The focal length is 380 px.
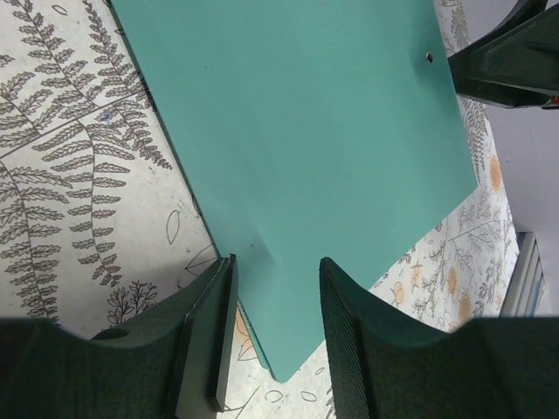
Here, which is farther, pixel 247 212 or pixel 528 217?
pixel 528 217

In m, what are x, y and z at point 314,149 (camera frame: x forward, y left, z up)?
(0.194, -0.018, 0.031)

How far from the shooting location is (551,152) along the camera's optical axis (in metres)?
0.471

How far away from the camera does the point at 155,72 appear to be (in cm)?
13.7

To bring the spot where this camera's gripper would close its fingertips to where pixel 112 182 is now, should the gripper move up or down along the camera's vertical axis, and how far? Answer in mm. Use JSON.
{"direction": "up", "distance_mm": 29}

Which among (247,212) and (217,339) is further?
(247,212)

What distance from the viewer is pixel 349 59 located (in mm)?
220

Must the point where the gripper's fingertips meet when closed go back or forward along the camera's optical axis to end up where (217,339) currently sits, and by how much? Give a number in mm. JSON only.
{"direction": "back", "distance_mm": 47}

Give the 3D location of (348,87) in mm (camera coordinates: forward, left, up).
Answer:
(218, -40, 71)

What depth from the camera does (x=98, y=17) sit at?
4.90 inches

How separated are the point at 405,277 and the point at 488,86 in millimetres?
170

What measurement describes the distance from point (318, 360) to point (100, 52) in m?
0.166

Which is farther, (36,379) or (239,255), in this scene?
(239,255)

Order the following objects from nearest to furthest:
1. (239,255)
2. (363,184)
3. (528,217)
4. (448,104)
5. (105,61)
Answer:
(105,61), (239,255), (363,184), (448,104), (528,217)

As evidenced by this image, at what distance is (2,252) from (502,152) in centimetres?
55.7

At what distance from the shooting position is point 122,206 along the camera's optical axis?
12.6 cm

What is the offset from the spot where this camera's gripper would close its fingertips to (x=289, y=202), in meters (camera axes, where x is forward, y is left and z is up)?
(0.031, -0.006, 0.024)

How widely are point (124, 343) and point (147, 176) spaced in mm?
81

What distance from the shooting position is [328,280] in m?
0.115

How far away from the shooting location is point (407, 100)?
0.264m

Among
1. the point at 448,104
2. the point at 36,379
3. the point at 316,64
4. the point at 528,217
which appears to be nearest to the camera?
the point at 36,379

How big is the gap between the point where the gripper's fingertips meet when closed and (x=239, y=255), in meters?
0.018

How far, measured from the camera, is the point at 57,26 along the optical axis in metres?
0.116

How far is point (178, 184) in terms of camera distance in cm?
14.1

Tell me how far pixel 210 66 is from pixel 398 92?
152 mm

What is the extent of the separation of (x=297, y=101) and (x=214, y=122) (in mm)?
52

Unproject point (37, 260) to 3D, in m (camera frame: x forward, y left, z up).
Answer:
(0.108, 0.070, -0.015)
